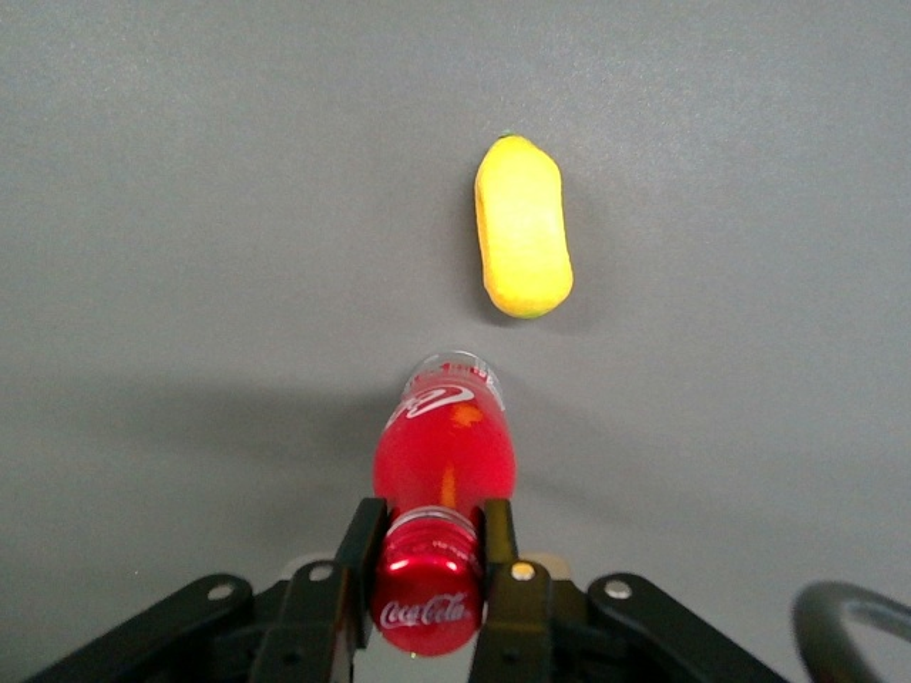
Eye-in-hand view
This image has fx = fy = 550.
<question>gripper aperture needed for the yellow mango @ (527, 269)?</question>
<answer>0.038 meters</answer>
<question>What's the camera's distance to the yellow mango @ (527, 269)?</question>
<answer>0.246 meters</answer>
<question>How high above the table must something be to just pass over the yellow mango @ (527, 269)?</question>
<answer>0.048 meters</answer>
